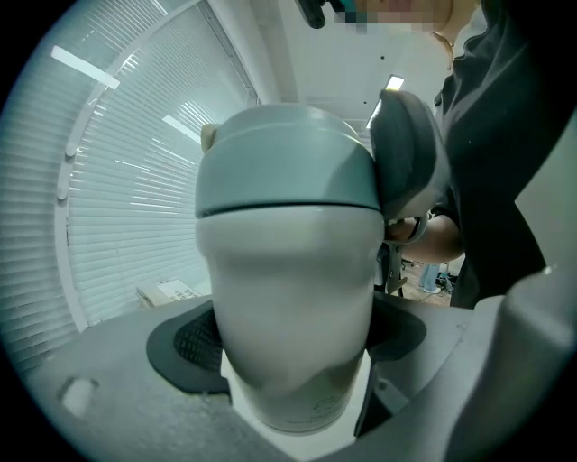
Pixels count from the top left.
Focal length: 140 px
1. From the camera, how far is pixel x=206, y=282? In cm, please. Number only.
55.8
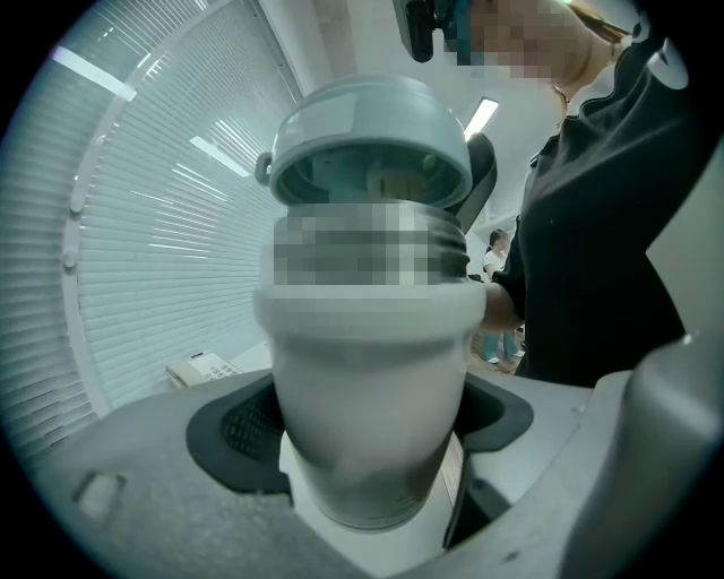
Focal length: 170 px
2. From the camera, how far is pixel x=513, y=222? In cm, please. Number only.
228.8
